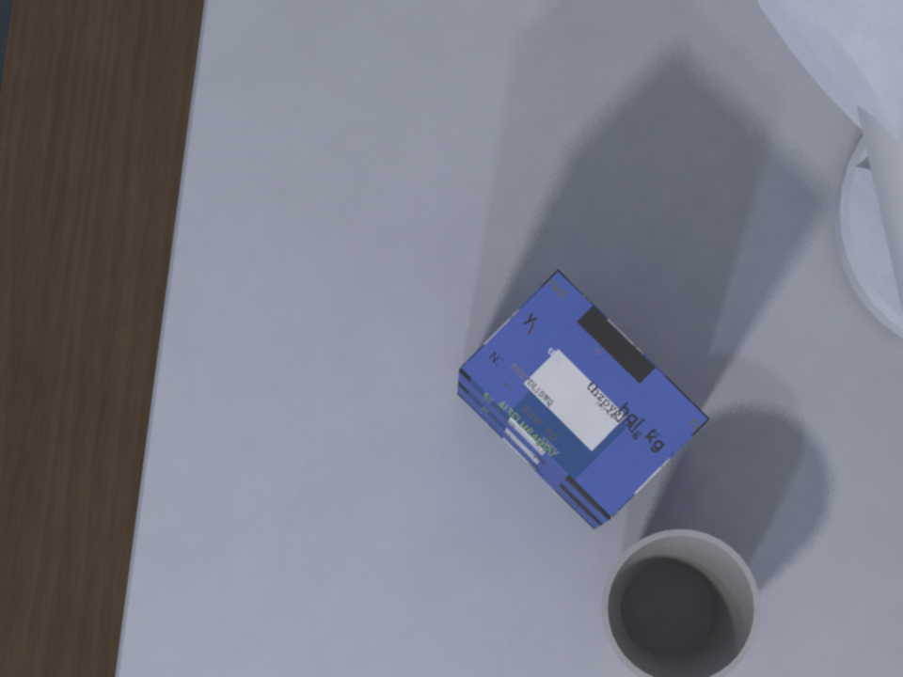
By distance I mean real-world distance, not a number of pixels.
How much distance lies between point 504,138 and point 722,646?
278 millimetres

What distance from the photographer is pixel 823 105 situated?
184.8 cm

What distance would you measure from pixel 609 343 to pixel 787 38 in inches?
6.33

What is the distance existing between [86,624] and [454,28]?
0.811 metres

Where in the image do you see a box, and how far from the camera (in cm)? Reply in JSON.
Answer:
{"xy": [578, 401], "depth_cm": 165.1}

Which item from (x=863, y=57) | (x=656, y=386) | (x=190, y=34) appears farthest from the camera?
(x=190, y=34)

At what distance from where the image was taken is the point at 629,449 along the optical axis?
164.9cm

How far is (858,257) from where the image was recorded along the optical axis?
1.807m

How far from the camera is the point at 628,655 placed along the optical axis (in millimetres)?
1735

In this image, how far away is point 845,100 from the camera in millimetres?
1584

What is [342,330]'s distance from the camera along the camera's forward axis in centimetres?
183.9

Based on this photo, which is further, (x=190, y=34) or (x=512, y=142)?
(x=190, y=34)

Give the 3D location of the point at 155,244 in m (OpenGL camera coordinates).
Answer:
(-0.204, 0.064, -2.557)

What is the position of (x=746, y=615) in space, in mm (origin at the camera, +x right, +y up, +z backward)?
(138, -129, -1737)

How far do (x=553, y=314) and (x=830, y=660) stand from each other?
0.280 meters

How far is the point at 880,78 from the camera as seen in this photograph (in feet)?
4.970

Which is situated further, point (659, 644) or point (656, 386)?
point (659, 644)

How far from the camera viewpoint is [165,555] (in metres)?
1.830
